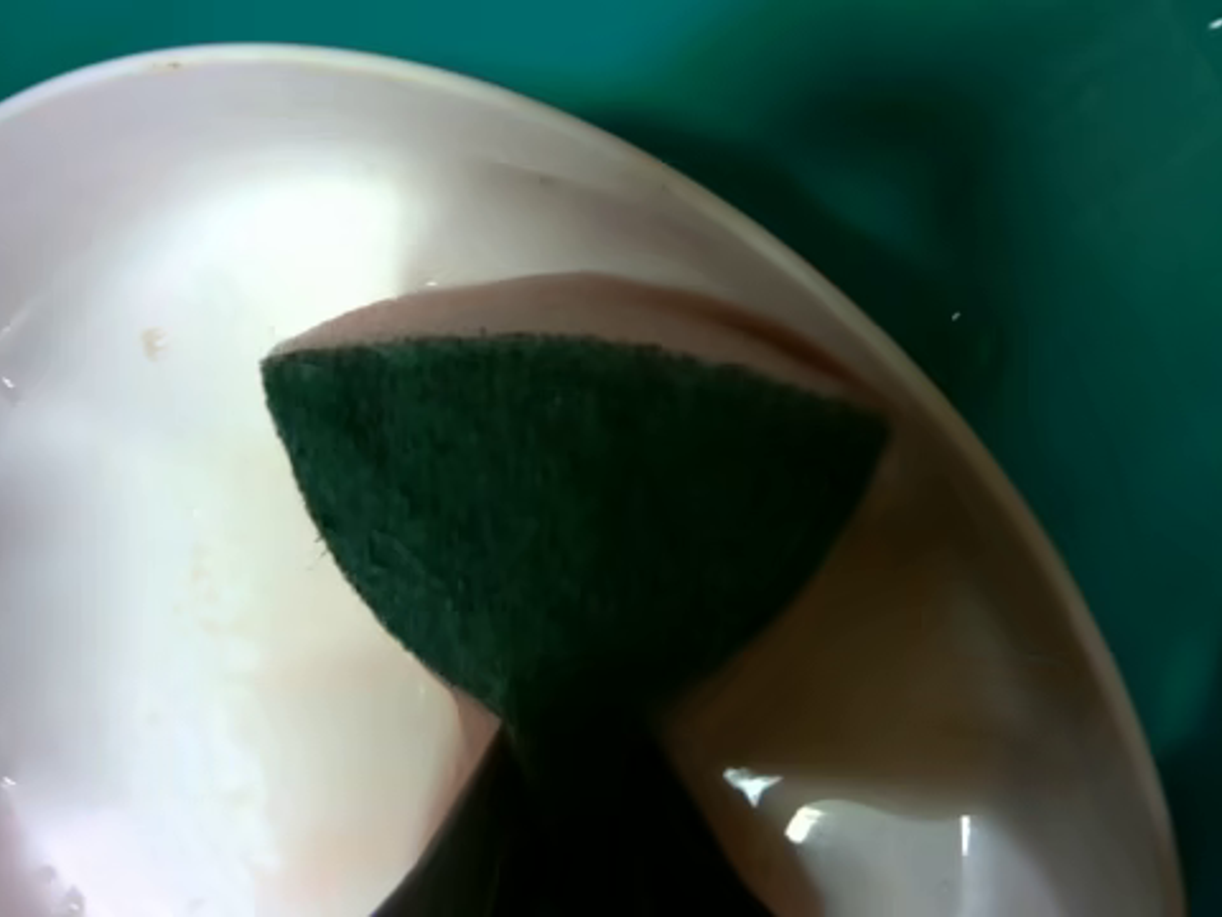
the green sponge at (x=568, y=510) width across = 5.1 cm
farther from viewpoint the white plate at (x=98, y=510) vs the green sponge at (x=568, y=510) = the white plate
